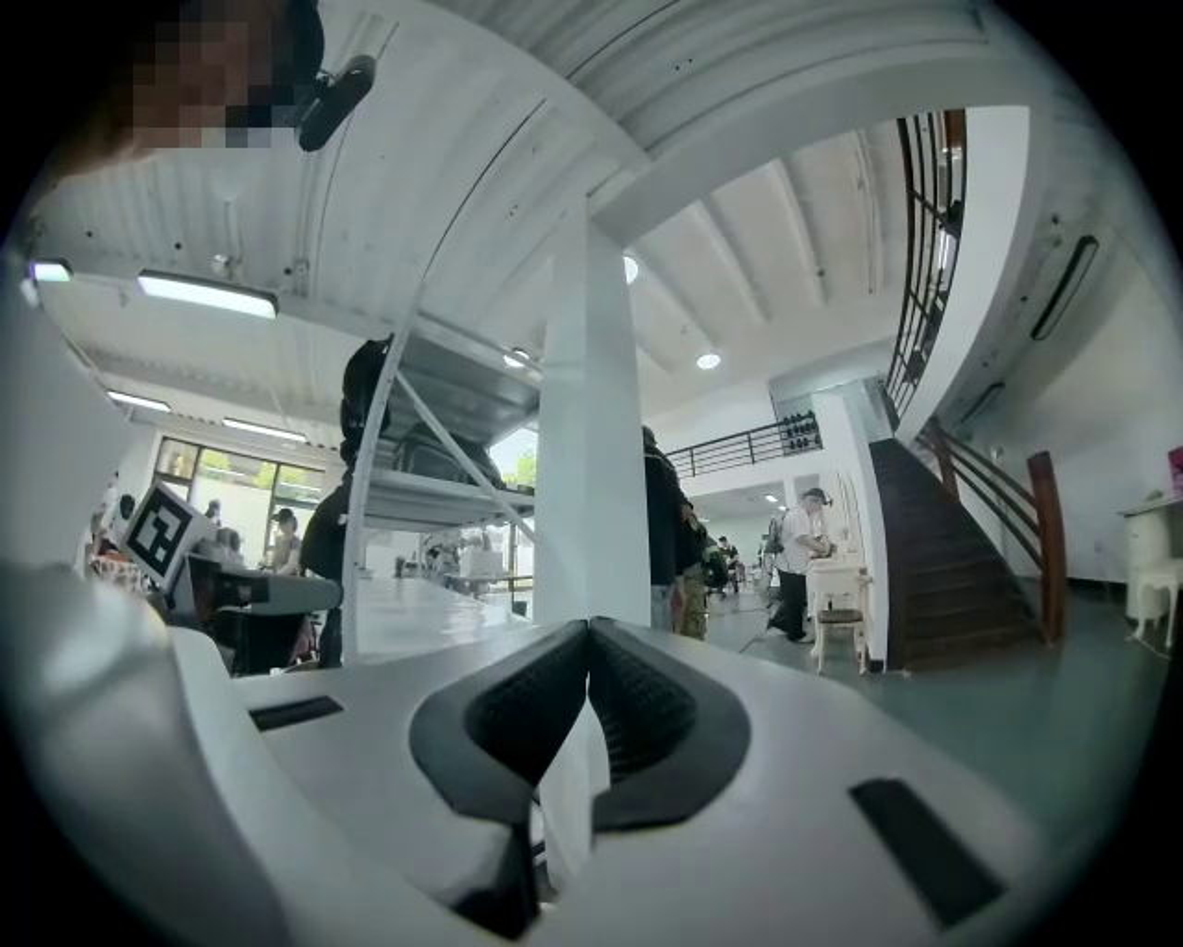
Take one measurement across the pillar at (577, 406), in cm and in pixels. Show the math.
Actual span ~ 30.2 cm
Endpoints: (540, 406), (638, 406)
Apparent span = 638 - 540 = 98 px
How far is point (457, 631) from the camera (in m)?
0.714
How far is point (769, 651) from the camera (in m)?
2.066
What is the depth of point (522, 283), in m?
1.287
